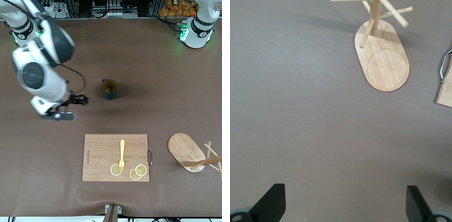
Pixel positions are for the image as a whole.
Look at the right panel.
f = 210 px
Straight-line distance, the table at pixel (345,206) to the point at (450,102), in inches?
18.7 in
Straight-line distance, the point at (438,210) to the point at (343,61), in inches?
22.5 in
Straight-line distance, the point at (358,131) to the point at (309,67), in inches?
9.9 in
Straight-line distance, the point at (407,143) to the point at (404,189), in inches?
6.1 in
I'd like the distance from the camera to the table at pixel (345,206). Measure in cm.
67.4 cm
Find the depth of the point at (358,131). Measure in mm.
652 mm
